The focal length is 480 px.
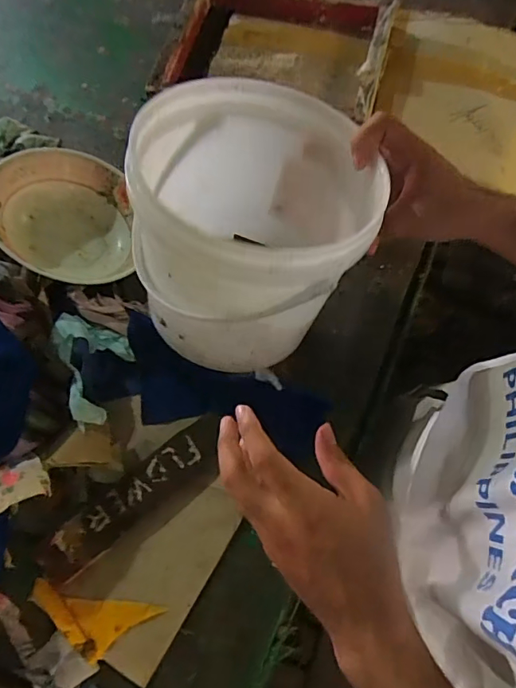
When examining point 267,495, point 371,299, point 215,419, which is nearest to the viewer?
point 267,495

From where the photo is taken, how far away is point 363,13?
0.743m

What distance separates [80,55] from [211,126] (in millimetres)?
513

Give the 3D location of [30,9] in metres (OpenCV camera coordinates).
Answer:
(-0.375, -0.553, 0.794)

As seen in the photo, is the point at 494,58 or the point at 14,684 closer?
the point at 14,684

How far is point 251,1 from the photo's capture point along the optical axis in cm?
76.3

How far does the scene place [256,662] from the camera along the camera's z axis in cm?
49.6

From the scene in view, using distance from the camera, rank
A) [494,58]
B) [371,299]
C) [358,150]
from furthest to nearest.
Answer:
[494,58]
[371,299]
[358,150]

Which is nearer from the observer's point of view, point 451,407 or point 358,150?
point 358,150

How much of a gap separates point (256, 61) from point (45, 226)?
42.2cm

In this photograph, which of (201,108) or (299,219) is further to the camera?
(299,219)

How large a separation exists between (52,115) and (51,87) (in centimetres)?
5.0

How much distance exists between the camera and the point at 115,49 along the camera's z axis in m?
0.787

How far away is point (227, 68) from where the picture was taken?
74.6cm

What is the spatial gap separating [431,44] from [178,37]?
40.3 cm

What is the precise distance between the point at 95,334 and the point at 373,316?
0.342 m

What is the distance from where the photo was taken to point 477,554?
1.135 feet

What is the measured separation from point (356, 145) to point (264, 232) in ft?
0.545

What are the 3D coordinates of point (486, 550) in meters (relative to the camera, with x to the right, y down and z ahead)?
(0.160, 0.145, 0.337)

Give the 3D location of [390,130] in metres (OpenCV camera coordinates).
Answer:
(0.108, -0.174, 0.393)

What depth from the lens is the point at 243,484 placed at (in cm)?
34.3

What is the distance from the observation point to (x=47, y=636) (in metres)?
0.497

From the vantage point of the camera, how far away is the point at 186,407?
58.1 centimetres
